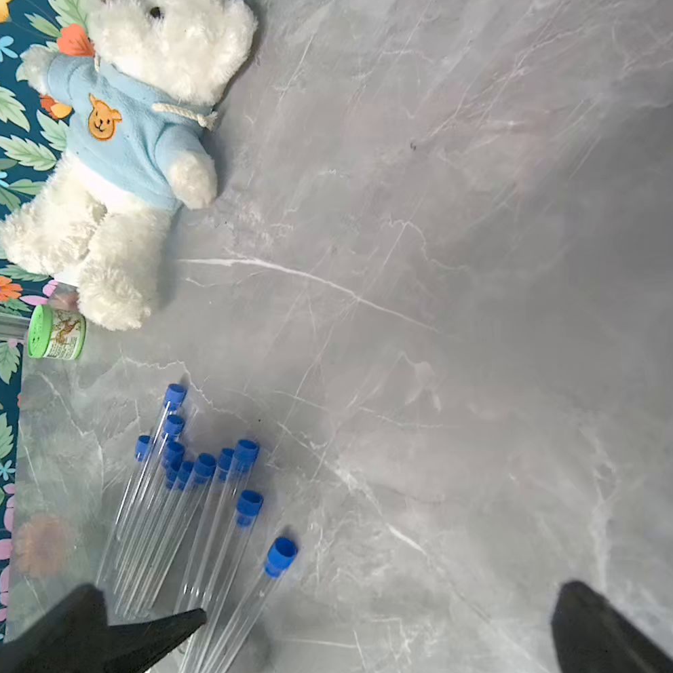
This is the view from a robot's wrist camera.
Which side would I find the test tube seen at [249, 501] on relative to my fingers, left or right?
left

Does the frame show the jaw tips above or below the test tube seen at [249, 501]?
below

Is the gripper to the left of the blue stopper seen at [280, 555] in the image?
no

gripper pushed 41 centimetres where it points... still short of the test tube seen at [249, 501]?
no

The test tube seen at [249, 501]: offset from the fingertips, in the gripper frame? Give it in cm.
4.7 centimetres to the left, 13.2 centimetres down, 16.6 centimetres forward

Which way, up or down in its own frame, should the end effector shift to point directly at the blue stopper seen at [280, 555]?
down

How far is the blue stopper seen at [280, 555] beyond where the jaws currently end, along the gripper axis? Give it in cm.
13.6 centimetres

